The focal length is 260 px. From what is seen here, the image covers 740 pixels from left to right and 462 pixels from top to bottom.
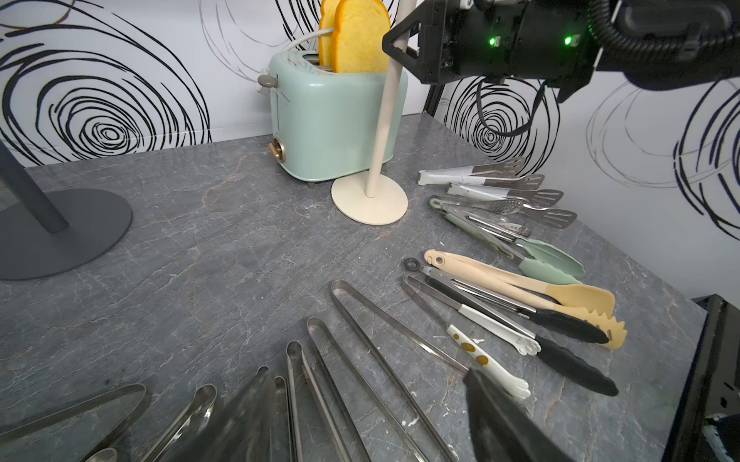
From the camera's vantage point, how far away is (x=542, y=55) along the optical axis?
8.37 inches

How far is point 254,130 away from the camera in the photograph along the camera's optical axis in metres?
0.56

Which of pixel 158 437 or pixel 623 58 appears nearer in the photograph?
pixel 623 58

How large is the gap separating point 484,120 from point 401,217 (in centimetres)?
44.9

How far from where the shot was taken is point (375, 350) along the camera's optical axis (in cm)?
28.4

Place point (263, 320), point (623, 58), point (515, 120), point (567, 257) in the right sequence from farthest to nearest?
point (515, 120), point (567, 257), point (263, 320), point (623, 58)

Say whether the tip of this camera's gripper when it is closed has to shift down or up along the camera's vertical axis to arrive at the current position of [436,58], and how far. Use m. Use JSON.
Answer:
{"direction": "up", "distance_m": 0.208}

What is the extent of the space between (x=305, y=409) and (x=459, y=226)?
343 millimetres

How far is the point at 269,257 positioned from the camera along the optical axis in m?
0.34

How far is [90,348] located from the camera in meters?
0.24

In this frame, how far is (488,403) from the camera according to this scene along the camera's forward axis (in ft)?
0.25

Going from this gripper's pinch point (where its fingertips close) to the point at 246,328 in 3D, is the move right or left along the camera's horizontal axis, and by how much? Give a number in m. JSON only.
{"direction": "left", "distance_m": 0.131}

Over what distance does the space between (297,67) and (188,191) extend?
0.24 meters

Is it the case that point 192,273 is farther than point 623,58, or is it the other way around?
point 192,273

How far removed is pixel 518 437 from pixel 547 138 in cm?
70.9

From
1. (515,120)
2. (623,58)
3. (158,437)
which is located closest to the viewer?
(623,58)

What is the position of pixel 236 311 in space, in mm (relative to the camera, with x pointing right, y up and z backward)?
(-147, -82, -290)

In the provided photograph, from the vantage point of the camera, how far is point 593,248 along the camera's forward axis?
0.49 meters

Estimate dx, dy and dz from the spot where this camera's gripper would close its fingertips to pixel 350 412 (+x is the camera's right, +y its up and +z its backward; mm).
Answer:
(-16, -109, -151)

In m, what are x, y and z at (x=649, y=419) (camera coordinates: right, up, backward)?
(0.326, -0.200, -0.298)

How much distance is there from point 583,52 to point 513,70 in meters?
0.05

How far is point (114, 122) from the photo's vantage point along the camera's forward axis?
0.42 m

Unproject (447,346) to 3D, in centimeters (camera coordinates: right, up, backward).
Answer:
(9.6, -12.6, -31.0)

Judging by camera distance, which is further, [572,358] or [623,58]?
[572,358]

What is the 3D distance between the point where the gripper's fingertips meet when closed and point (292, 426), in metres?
0.18

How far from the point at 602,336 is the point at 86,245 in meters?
0.64

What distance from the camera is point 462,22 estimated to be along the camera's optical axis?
0.795 ft
